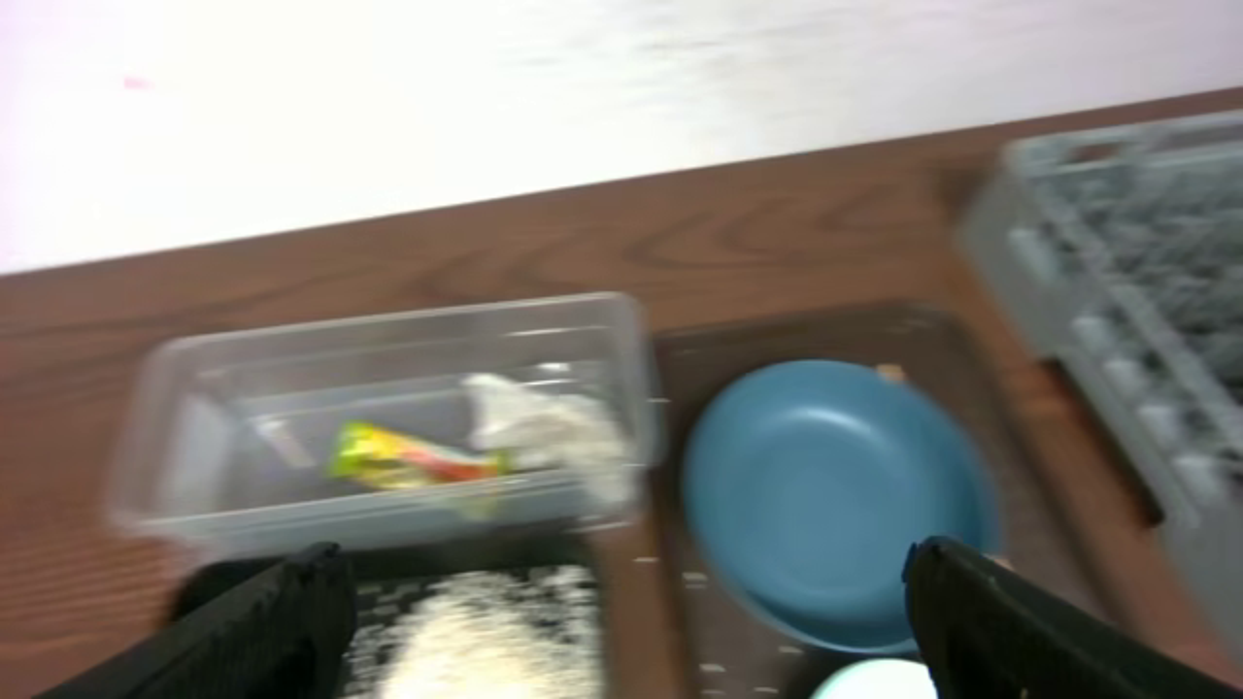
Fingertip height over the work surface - 35 centimeters
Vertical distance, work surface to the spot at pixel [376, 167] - 6 centimeters
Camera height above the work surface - 45 centimeters
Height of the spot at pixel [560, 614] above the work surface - 0 centimeters
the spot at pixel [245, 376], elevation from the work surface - 6 centimeters
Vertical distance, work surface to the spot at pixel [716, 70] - 11 centimeters
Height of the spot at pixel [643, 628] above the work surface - 0 centimeters
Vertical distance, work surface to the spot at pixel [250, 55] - 18 centimeters
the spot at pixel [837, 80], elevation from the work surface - 9 centimeters
